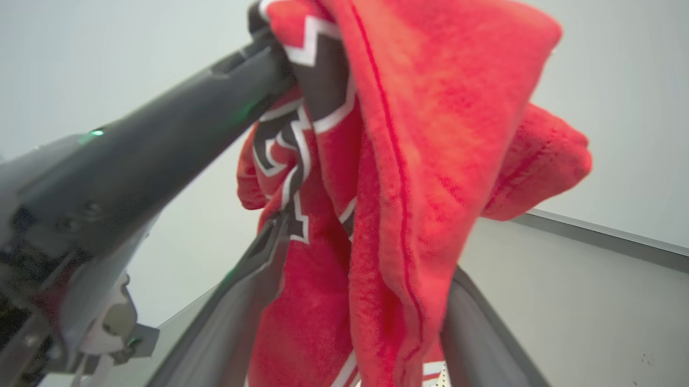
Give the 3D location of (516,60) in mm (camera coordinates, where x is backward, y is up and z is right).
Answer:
(-78, 36, 47)

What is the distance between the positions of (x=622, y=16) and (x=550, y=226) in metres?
0.501

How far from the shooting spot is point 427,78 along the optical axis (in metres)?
0.080

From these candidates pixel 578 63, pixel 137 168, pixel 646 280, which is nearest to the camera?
pixel 137 168

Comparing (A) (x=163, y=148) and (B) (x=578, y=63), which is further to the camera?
(B) (x=578, y=63)

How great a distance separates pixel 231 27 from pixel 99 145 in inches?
29.06

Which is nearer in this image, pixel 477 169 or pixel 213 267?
pixel 477 169

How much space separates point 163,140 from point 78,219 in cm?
2.9

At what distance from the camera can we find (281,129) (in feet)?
0.319

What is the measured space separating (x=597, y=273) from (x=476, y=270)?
258 mm

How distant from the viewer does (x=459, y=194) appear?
76mm

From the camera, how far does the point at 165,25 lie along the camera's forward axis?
0.604 m

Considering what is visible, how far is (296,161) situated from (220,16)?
2.392 feet

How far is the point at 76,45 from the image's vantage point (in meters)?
0.429

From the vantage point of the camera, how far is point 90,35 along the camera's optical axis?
44.6 centimetres

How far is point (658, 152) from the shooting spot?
524 mm

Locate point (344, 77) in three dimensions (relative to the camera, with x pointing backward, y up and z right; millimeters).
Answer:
(-85, 35, 0)

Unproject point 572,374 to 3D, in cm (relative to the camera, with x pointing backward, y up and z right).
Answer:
(-50.1, -32.5, 40.8)

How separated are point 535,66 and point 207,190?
0.747m

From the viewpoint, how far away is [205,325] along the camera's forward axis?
0.212ft

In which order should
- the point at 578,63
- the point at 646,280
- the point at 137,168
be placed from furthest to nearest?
the point at 646,280
the point at 578,63
the point at 137,168

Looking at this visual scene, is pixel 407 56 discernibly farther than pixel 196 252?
No

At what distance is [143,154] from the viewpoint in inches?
2.81
